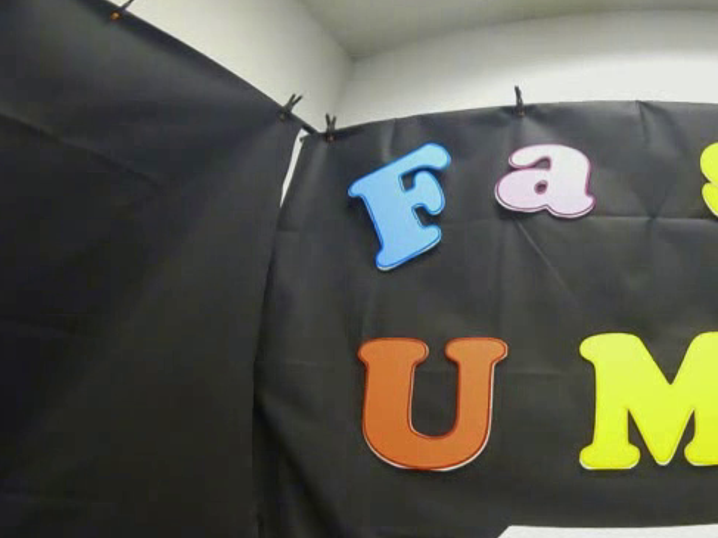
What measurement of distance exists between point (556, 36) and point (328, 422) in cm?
187.3

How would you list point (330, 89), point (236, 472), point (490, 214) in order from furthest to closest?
1. point (330, 89)
2. point (490, 214)
3. point (236, 472)

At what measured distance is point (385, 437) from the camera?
0.844 meters

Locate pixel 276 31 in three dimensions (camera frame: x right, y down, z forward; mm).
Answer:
(-492, -1241, 1929)

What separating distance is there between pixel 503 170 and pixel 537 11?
1.529 meters

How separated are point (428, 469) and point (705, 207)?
0.833 meters

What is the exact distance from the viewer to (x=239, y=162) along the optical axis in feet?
3.626

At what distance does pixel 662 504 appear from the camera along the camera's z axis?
0.562 meters

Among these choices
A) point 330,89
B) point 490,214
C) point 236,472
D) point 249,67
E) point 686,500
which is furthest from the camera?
point 330,89

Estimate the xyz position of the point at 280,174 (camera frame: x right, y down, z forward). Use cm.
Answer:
(-21.0, -27.1, 118.0)

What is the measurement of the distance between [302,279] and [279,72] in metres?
1.346

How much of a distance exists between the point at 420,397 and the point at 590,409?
1.048ft

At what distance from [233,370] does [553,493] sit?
680mm

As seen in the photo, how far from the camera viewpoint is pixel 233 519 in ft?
2.665

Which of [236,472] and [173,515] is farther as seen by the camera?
[236,472]

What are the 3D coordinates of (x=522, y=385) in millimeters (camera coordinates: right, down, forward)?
(291, 238, 785)

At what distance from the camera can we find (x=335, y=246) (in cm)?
109.7

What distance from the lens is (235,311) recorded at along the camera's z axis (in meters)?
0.992

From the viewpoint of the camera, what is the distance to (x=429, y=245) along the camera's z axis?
3.333 ft

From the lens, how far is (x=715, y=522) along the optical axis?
497 mm

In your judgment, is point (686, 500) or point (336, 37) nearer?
point (686, 500)

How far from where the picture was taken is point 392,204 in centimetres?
110.6

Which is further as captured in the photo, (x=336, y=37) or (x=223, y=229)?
(x=336, y=37)
